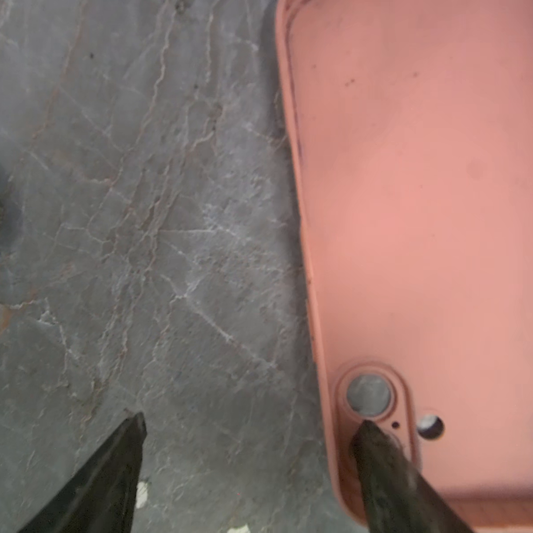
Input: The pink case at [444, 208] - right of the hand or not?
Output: yes
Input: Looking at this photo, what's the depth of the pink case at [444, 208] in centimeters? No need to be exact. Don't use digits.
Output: nine centimetres
